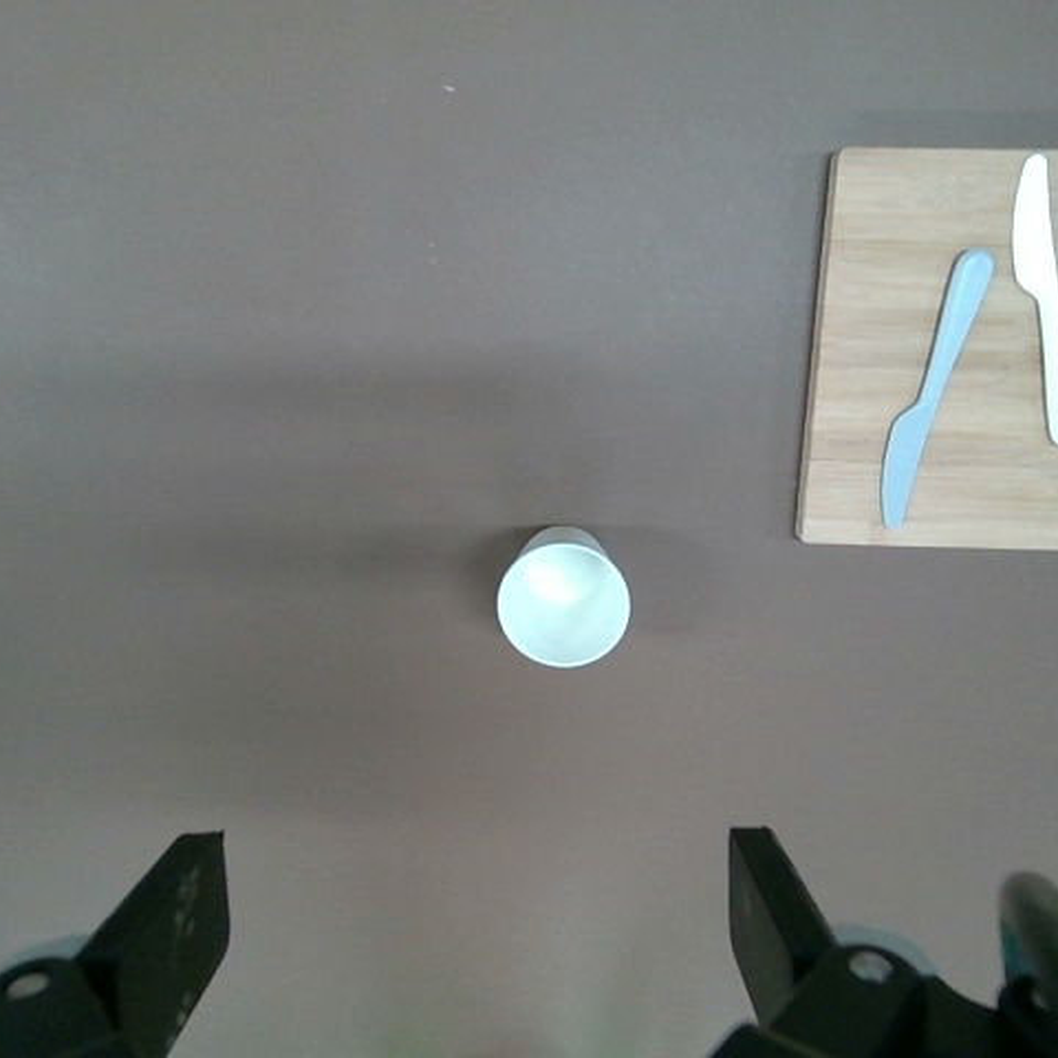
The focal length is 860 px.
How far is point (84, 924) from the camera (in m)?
0.65
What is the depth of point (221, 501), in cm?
56.8
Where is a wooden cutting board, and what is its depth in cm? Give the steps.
Pixel: (1028, 347)
Edges: (1013, 546), (1021, 150)
Span in the image = sqrt((1021 - 1013)**2 + (546 - 150)**2) = 396 px
Actual span ~ 24.0 cm
Depth = focal length * actual span / span in the image = 860 * 24.0 / 396 = 52.1 cm
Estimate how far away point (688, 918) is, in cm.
63.7
